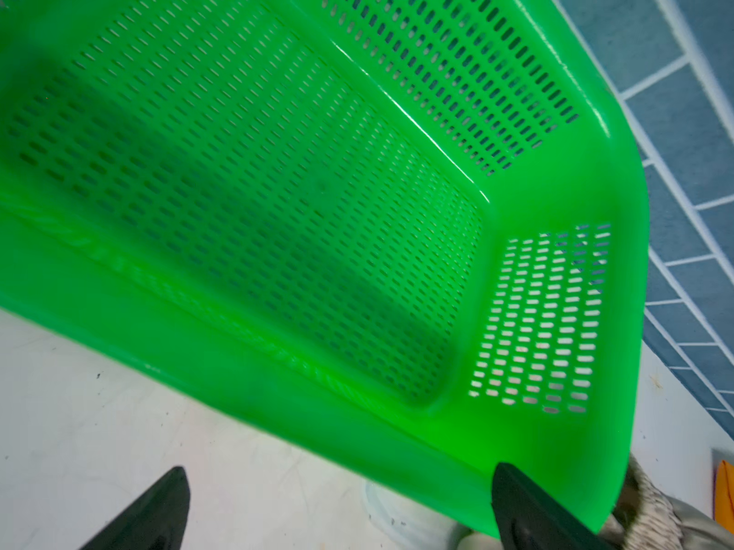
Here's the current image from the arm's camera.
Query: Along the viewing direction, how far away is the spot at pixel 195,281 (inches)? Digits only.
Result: 6.3
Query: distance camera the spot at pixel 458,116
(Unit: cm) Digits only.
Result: 26.2
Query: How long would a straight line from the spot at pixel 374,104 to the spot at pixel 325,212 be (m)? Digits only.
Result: 0.100
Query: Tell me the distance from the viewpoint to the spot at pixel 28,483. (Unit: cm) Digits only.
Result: 11.3
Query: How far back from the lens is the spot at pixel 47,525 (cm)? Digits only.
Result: 11.4
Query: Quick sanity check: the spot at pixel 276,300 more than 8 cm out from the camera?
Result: Yes
